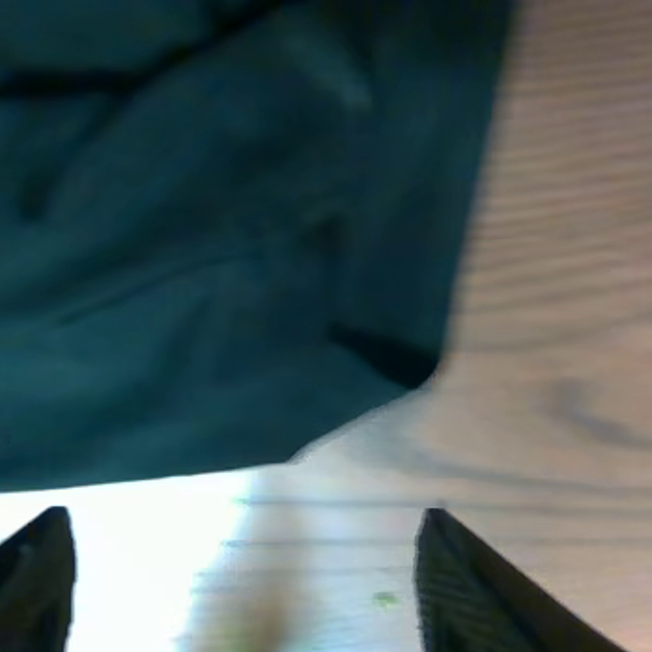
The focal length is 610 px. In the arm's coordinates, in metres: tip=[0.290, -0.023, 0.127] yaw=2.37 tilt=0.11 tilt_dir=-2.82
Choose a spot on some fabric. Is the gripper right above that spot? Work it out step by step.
Fabric: pixel (58, 230)
Where the gripper would land: (229, 307)
Offset right in the picture ≈ -0.059 m
Offset up in the picture ≈ 0.029 m
Picture right, in the arm's axes = (cos(yaw), sin(yaw)) = (cos(2.37), sin(2.37)) = (-0.717, 0.697)
Picture up, in the arm's axes = (-sin(yaw), cos(yaw)) = (-0.697, -0.717)
Move = offset right · picture right + offset up · picture up = -0.059 · (-0.717, 0.697) + 0.029 · (-0.697, -0.717) = (0.022, -0.062) m
New position = tip + move = (0.290, -0.023) + (0.022, -0.062) = (0.312, -0.085) m
Length of the move = √(0.022² + (-0.062)²) = 0.066 m
Lined up (within 0.02 m)? 0.066 ≥ 0.02, so no
